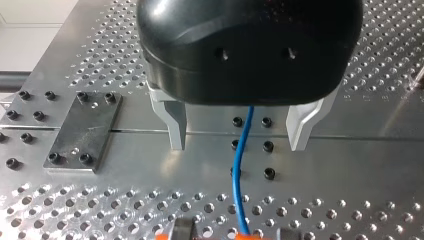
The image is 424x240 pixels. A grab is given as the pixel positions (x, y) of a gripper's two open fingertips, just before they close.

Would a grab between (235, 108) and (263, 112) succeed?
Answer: No

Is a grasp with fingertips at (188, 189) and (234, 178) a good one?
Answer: No

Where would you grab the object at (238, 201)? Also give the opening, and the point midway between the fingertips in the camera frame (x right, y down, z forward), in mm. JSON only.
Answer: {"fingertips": [[222, 163], [254, 165]], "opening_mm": 30, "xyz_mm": [21, 32, 278]}

